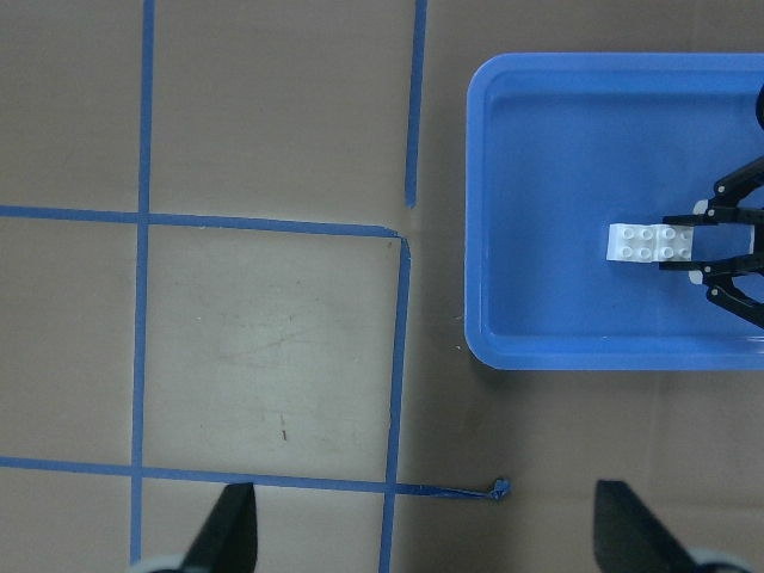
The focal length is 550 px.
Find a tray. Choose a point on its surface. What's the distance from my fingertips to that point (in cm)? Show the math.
Where the fingertips would meet: pixel (427, 486), depth ≈ 16.0 cm
Tray: pixel (598, 355), depth ≈ 47.6 cm
Ahead = object depth − fingertip depth = 47.6 − 16.0 = 31.6 cm
Right of the fingertips ≈ 17.0 cm
Down from the fingertips ≈ 0.1 cm
Distance = √(ahead² + right² + down²) = √(31.6² + 17.0² + 0.1²) = 35.9 cm
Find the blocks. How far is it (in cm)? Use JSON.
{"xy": [648, 242], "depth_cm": 47.6}
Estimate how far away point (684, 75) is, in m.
0.465
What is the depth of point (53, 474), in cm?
52.9
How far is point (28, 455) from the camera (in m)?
0.528
